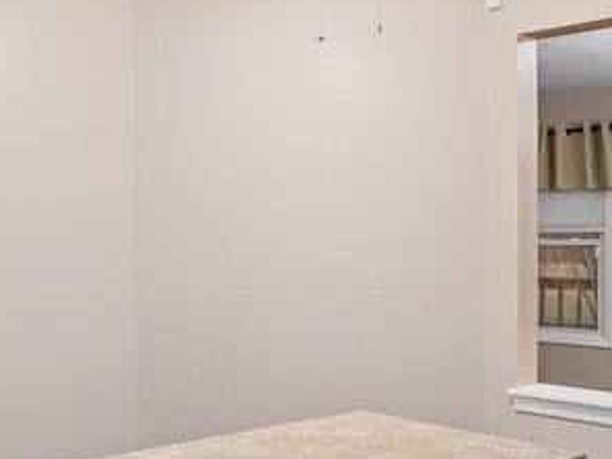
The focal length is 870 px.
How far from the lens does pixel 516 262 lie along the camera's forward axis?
2809mm

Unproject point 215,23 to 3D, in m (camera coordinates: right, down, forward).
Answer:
(-0.30, -0.69, 2.93)

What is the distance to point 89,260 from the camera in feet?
9.29

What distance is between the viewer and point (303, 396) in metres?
2.88

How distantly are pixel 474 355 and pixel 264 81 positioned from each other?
45.0 inches

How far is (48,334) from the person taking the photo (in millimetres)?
2723

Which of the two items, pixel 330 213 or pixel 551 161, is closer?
pixel 330 213

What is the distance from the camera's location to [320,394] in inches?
113

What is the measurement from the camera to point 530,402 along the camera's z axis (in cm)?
275

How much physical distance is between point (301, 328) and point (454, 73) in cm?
98

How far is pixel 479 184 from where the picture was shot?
2.88 metres

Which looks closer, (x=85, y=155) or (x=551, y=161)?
(x=85, y=155)

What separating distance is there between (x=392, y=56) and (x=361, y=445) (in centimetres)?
151

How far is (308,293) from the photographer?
289cm

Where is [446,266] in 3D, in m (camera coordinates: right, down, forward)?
(0.46, 0.12, 2.87)

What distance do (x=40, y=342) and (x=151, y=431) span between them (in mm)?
507

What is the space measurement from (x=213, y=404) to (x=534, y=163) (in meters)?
1.33

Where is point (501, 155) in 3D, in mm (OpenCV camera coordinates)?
(635, -239, 2851)

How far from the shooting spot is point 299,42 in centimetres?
291

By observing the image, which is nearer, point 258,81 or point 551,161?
point 258,81

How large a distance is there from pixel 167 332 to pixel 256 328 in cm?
30
